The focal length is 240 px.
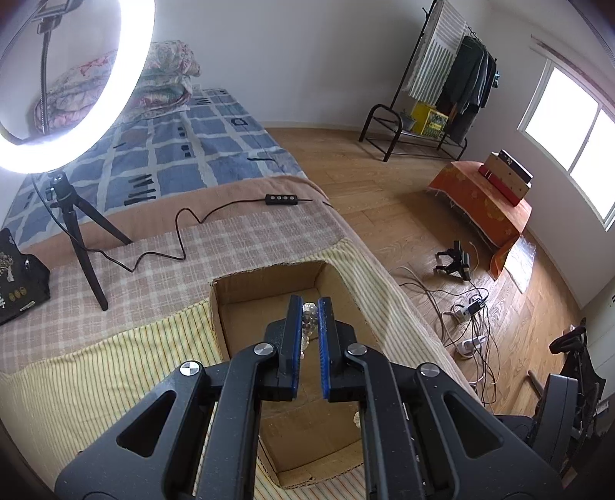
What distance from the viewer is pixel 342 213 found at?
3.497ft

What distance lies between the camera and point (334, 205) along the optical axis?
1.091 metres

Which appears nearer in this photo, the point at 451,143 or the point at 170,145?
the point at 170,145

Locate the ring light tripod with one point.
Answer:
(78, 241)

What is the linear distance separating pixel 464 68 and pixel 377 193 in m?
1.465

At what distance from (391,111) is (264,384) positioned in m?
1.775

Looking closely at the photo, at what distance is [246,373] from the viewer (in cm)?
6.5

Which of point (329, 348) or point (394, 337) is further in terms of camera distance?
point (394, 337)

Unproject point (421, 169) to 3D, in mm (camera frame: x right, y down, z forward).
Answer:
(955, -617, 1771)

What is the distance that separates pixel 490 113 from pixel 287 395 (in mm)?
3115

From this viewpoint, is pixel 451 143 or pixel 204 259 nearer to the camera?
pixel 204 259

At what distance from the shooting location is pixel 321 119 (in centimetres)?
171.8

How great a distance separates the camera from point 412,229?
1134mm

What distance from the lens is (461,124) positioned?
1.710 m

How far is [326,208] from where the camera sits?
0.499m

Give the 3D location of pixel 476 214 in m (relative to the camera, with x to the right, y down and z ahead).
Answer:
(1.059, -0.183, 1.212)

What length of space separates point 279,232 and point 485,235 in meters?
1.403

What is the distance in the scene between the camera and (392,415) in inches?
1.87
